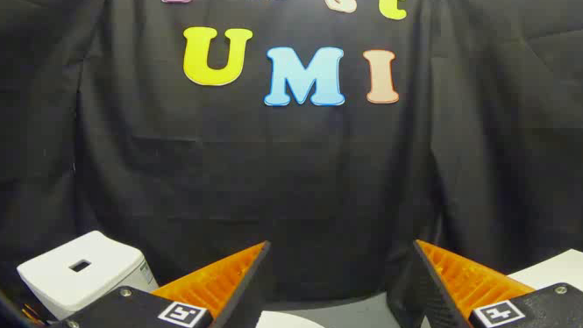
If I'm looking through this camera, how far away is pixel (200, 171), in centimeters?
120.2 cm
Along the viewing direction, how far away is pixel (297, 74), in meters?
1.223 m
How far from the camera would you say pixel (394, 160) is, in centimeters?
125.5 cm
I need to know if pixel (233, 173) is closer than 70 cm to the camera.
No
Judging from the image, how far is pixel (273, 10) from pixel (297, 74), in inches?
16.1 in
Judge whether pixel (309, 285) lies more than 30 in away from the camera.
Yes
